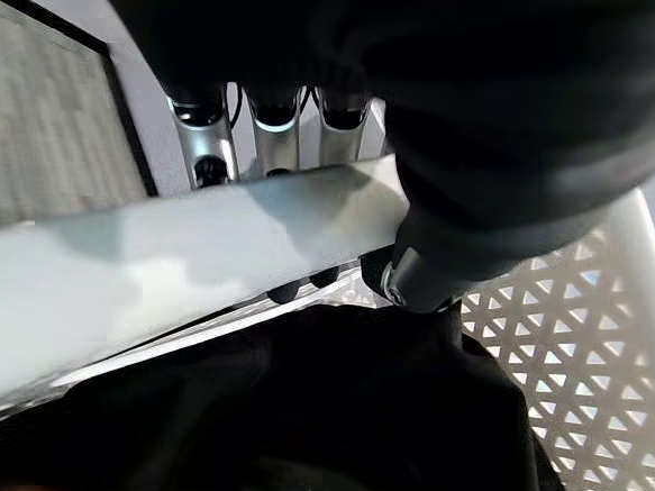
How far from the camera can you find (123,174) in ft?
3.76

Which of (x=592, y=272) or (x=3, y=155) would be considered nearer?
(x=592, y=272)

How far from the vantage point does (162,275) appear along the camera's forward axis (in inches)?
3.82

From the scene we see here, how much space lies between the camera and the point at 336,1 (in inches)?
1.70

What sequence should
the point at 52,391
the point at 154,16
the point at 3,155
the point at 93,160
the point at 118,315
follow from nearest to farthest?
the point at 154,16
the point at 118,315
the point at 52,391
the point at 3,155
the point at 93,160

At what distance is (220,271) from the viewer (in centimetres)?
10.8

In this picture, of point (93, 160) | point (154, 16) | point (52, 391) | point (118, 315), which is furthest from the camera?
point (93, 160)

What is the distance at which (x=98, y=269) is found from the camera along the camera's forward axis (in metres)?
0.09

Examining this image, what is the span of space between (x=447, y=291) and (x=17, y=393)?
4.97 inches

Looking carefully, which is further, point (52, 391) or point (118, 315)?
point (52, 391)

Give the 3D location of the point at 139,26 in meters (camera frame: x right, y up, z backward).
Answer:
(-0.040, 0.047, -0.080)

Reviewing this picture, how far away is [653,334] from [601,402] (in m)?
0.05

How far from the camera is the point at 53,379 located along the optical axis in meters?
0.10

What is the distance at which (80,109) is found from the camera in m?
1.12

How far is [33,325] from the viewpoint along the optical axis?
8.2 cm

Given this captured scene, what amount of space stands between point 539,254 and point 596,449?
0.621 ft

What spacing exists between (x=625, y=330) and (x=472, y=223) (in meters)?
0.15

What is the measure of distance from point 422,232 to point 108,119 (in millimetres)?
1396

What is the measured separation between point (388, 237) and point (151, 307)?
84 millimetres

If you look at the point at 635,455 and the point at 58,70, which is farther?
the point at 58,70

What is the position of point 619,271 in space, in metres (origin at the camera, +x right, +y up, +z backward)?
(0.118, -0.011, -0.141)

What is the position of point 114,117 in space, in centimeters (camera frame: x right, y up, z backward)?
(-69.8, 41.6, -119.8)

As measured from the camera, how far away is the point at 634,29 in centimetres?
5.1
